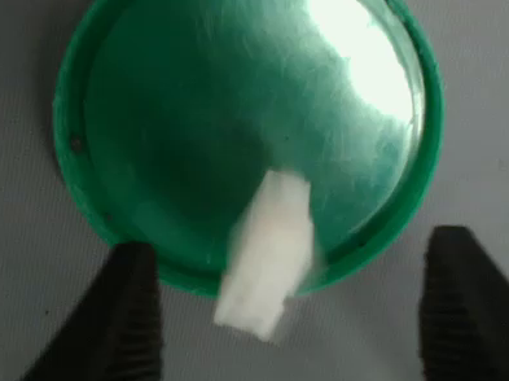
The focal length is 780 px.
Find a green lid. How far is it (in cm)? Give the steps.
Location: (245, 52)
Edges: (55, 123), (441, 96)
Apparent size = sqrt((441 - 55)^2 + (123 - 96)^2) = 387 px
Actual size: about 8.7 cm
Distance = focal length * actual size / apparent size = 780 * 8.7 / 387 = 17.5 cm
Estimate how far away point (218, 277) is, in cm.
18.6
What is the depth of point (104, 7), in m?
0.171
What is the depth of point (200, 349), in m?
0.195
